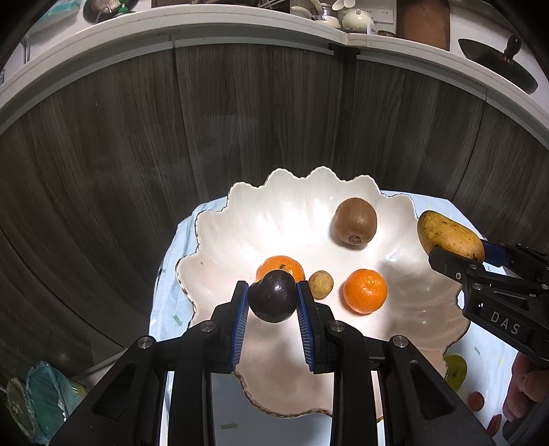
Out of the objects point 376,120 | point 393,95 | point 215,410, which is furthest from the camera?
point 376,120

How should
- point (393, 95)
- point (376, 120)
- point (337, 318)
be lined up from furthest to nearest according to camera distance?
point (376, 120) > point (393, 95) > point (337, 318)

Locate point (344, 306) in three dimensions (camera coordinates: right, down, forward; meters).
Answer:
(0.075, 0.075, 0.200)

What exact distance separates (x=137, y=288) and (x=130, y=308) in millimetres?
71

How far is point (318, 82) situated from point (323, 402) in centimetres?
57.5

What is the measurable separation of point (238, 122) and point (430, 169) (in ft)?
1.484

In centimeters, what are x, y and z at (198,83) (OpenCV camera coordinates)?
(-11.8, -24.3, 26.3)

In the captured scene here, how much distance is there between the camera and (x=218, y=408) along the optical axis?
12.9 centimetres

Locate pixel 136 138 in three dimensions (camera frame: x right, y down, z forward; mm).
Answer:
(-208, -146, 252)

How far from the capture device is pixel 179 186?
0.353 metres

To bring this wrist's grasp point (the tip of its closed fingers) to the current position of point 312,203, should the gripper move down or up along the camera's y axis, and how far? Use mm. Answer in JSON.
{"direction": "up", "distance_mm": 75}

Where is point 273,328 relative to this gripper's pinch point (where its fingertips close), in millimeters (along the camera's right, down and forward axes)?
(2, 54, 53)

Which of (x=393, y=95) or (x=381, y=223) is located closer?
(x=381, y=223)

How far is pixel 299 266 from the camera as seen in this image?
201 millimetres

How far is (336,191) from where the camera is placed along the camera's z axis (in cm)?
27.4

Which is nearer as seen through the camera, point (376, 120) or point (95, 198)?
point (95, 198)

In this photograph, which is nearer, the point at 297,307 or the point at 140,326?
the point at 297,307

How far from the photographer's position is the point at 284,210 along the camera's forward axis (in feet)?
0.882

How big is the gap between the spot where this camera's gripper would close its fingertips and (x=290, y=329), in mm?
79

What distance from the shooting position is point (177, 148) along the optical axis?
31.0 cm

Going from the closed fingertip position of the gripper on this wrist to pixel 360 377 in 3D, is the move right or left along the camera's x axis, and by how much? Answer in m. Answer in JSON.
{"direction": "right", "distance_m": 0.027}

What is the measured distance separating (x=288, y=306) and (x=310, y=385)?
0.275 feet

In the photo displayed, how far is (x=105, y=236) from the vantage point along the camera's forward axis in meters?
0.294

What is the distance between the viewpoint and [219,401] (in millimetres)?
135

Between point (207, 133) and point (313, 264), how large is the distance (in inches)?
11.10

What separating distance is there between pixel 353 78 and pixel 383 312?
555mm

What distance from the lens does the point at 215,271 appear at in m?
0.194
